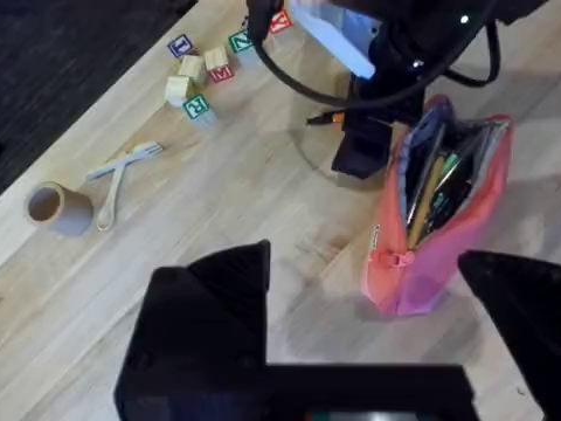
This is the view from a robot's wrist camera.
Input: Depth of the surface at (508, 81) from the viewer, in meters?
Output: 0.50 m.
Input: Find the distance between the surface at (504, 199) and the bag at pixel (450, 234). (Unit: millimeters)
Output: 123 mm.
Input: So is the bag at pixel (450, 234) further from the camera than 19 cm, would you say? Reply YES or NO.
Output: YES.
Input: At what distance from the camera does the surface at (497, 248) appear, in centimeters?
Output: 46 cm.
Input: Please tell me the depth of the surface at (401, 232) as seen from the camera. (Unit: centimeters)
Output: 39 cm.
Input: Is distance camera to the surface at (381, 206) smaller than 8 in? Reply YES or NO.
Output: NO.
